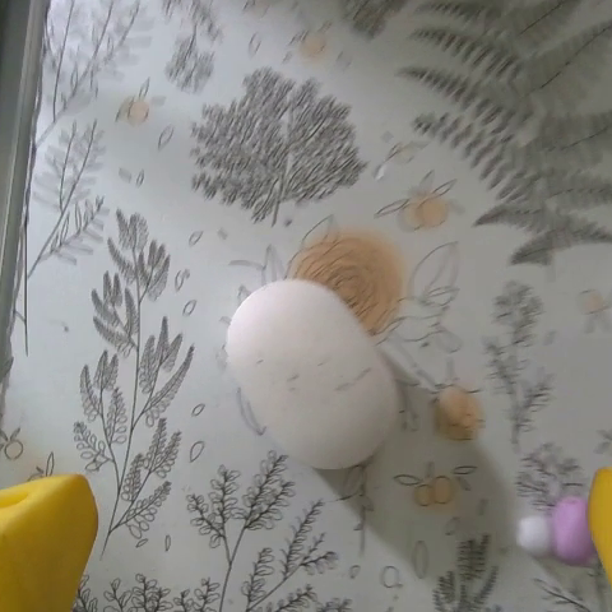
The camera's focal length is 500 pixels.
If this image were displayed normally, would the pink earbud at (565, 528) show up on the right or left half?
right
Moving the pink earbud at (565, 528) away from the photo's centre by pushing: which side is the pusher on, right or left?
left
